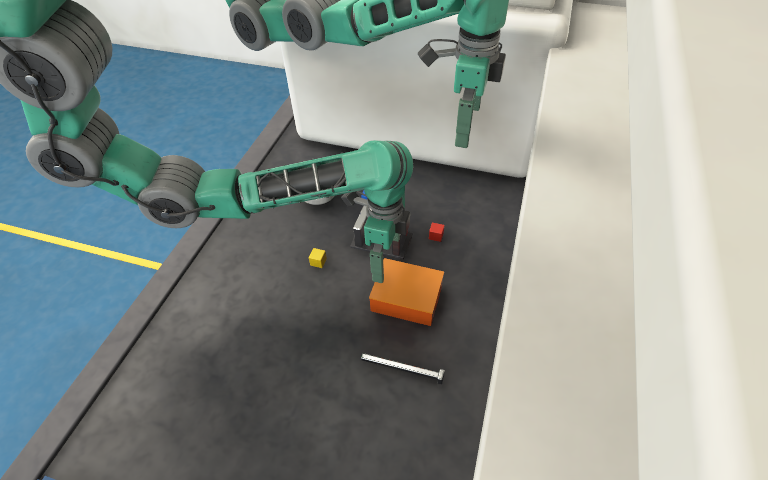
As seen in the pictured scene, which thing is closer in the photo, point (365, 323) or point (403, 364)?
point (403, 364)

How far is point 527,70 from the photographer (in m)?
1.06

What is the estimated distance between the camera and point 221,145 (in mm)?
2800

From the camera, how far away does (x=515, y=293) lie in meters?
0.62

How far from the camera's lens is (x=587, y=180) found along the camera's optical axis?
0.75 m

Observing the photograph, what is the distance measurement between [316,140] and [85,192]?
1.79m

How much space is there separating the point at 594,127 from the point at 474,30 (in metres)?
0.27

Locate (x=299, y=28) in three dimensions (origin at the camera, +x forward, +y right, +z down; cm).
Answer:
(93.6, -15.9, -39.9)

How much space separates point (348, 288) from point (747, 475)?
1.03m

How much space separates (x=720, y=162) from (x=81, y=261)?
2.61m

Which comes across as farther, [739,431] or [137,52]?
[137,52]

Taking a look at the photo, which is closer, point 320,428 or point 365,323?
point 320,428

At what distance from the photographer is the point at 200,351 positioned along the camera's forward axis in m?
0.99

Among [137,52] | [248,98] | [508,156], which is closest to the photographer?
[508,156]

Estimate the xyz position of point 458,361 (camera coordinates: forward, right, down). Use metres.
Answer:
(0.964, 0.145, 0.236)

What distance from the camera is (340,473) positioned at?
835mm

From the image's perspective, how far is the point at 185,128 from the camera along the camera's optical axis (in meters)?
2.91

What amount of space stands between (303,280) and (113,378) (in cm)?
41.2

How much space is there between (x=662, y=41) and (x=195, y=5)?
3592 mm

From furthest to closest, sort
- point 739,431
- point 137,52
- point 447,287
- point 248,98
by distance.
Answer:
point 137,52 → point 248,98 → point 447,287 → point 739,431

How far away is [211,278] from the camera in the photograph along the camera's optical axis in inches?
43.69

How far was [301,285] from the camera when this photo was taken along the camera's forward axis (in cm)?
109.2

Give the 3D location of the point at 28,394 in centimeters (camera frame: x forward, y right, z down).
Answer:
(185.0, -132.7, 57.7)
